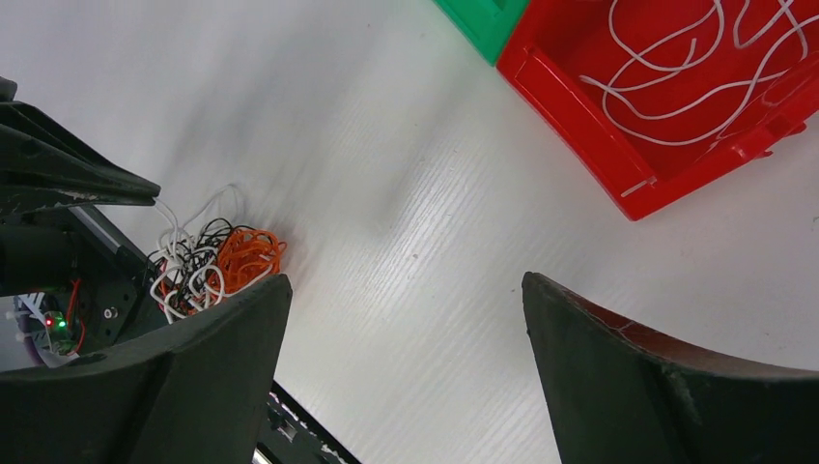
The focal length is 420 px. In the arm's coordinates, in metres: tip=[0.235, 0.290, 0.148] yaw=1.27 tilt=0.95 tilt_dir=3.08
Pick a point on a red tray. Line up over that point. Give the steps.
Red tray: at (561, 47)
Going straight down, the gripper lands at: (470, 262)
Gap right in the picture ≈ 0.058 m
Gap up in the picture ≈ 0.129 m
Picture right, in the arm's axes = (cos(yaw), sin(yaw)) = (cos(1.27), sin(1.27)) = (0.296, 0.955)
Picture up, in the arm's axes = (-sin(yaw), cos(yaw)) = (-0.955, 0.296)
Move = gap right · picture right + gap up · picture up = 0.058 · (0.296, 0.955) + 0.129 · (-0.955, 0.296) = (-0.106, 0.094) m
Target = tip + move = (0.235, 0.290) + (-0.106, 0.094) = (0.129, 0.384) m
Distance to move = √((-0.106)² + 0.094²) = 0.142 m
Lined up before moving (within 0.02 m)? 0.142 ≥ 0.02, so no
